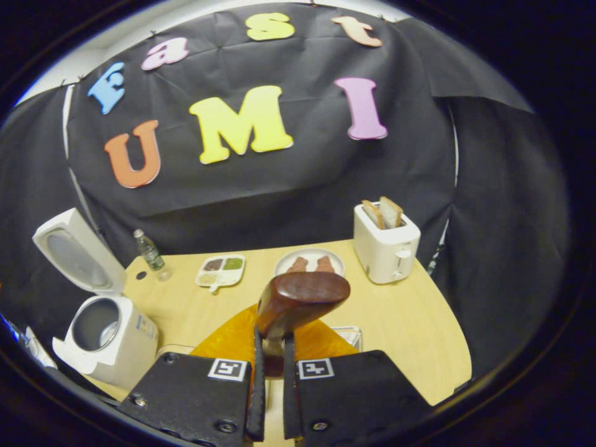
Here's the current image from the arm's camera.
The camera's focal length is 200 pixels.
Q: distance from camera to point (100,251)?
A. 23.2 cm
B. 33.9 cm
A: A. 23.2 cm
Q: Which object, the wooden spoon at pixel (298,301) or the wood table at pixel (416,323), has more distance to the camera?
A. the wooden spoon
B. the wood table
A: B. the wood table
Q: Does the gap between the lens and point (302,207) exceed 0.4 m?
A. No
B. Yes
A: B. Yes
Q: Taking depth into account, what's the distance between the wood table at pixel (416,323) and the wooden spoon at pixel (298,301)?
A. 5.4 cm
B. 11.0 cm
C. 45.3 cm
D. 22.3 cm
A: C. 45.3 cm
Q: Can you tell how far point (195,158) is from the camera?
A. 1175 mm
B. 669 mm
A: B. 669 mm
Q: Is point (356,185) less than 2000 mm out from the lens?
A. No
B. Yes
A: B. Yes
